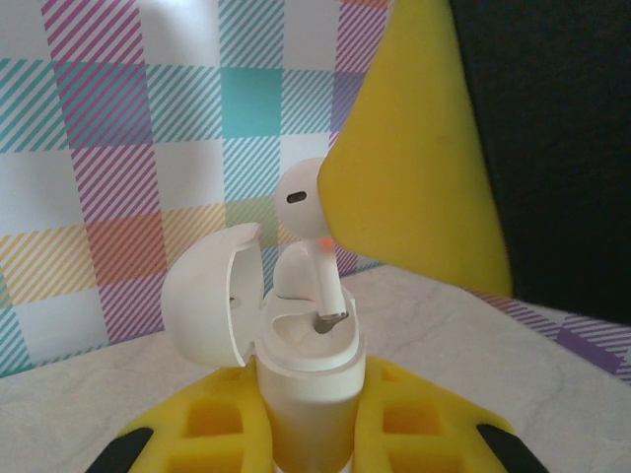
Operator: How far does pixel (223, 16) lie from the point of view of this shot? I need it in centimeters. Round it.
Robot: 45 centimetres.
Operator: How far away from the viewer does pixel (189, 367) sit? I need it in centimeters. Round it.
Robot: 48 centimetres.
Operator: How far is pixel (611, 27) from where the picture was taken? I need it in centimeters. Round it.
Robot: 3 centimetres.
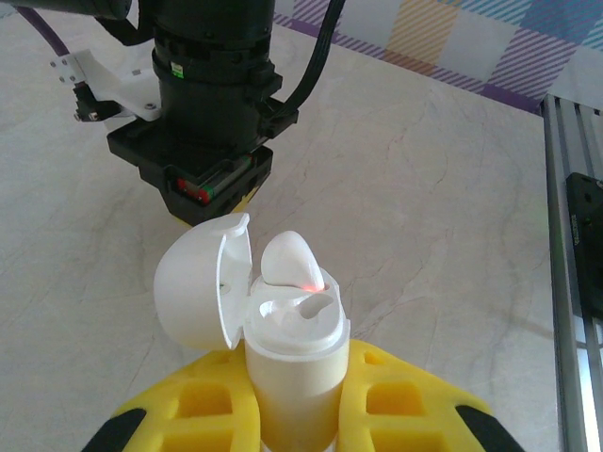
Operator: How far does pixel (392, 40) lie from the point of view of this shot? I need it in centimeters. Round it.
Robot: 61 centimetres.
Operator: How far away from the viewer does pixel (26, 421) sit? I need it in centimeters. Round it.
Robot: 20 centimetres.
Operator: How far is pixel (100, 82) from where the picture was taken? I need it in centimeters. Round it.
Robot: 22 centimetres.
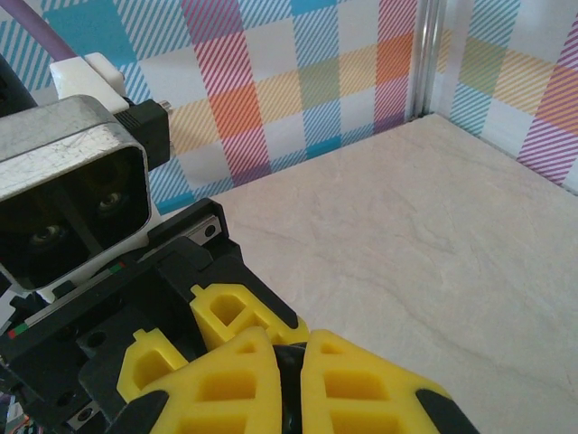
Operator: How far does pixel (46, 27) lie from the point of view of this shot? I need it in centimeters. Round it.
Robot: 12 centimetres.
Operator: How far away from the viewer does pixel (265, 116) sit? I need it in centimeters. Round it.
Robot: 68 centimetres.
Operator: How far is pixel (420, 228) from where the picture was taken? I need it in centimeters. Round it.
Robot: 55 centimetres.
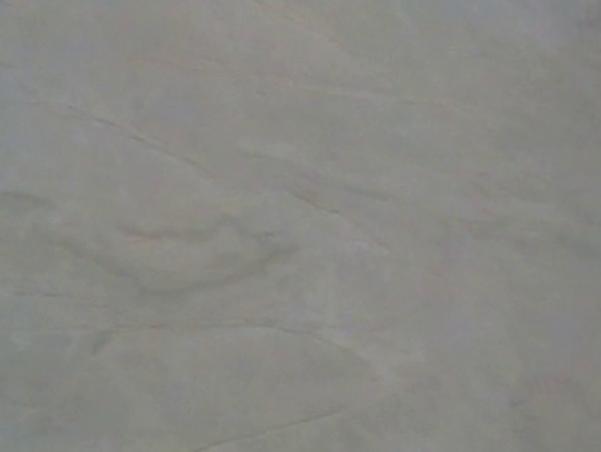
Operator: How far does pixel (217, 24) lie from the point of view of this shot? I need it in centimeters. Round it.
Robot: 32 centimetres.
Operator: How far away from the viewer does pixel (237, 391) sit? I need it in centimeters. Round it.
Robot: 22 centimetres.
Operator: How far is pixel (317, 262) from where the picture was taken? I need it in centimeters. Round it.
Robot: 26 centimetres.
